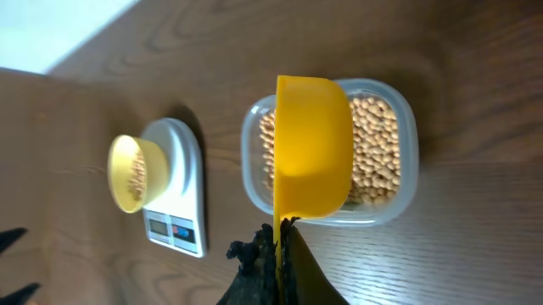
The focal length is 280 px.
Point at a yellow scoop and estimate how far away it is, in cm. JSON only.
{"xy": [314, 119], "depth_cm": 10.3}
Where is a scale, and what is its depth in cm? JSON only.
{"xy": [174, 212], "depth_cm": 45.2}
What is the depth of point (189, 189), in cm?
42.2
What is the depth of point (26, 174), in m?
0.916
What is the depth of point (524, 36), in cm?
20.8
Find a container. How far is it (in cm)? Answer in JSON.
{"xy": [357, 215], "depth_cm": 21.5}
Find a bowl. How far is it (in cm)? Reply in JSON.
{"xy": [142, 152], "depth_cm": 39.1}
